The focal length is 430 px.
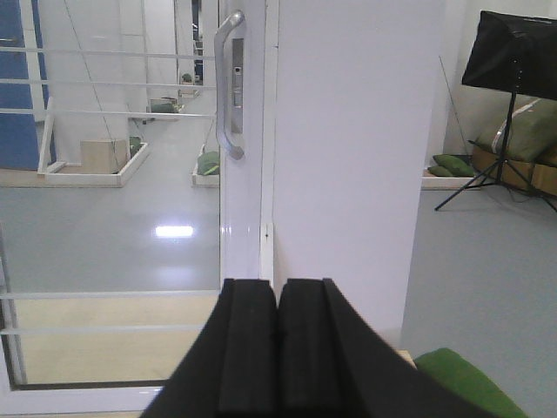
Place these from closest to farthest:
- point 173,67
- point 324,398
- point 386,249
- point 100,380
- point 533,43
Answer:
point 324,398
point 173,67
point 386,249
point 100,380
point 533,43

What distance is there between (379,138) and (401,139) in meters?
0.067

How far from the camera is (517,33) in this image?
3.406m

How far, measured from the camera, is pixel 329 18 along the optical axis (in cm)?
106.1

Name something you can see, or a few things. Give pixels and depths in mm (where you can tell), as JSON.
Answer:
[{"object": "handle", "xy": [221, 83], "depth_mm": 1024}, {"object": "black tripod stand", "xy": [501, 158]}]

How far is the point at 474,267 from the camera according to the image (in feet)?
8.198

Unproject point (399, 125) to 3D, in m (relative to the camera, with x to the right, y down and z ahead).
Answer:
(0.328, -0.186, 1.160)

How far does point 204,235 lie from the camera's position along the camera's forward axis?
4.483 ft

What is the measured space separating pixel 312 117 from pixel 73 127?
23.13 inches

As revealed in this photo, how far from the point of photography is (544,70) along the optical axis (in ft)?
11.324

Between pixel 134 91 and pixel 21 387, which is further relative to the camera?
pixel 21 387

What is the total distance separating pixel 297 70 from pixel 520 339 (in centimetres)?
157.6

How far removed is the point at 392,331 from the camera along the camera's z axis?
1.289 metres

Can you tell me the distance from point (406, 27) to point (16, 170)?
44.17 inches

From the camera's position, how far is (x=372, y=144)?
116.0 centimetres

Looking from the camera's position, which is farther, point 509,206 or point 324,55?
point 509,206

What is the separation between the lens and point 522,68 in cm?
345.1

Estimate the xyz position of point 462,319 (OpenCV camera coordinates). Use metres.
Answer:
(0.853, 0.573, 2.003)
